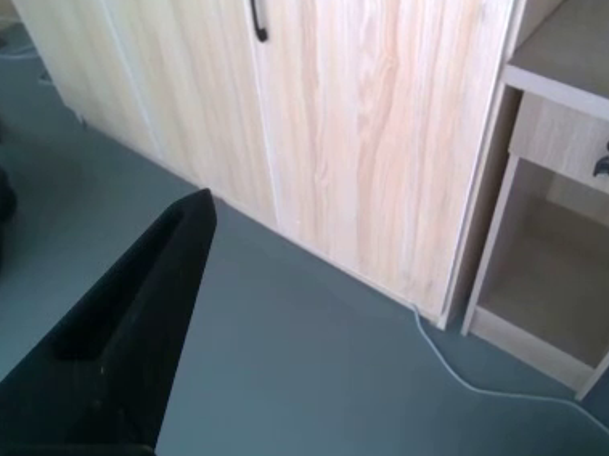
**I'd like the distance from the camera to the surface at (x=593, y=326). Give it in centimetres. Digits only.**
95.1

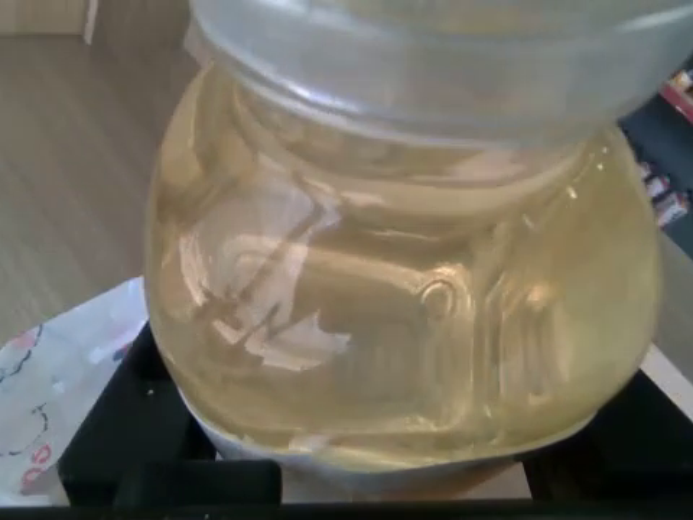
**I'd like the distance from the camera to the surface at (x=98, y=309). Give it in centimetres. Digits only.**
25.3

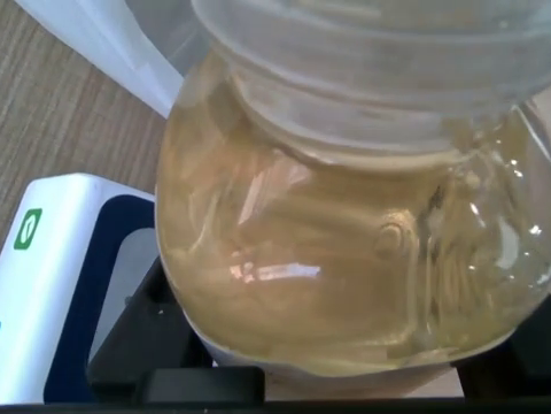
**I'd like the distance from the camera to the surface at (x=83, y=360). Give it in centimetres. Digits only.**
13.9

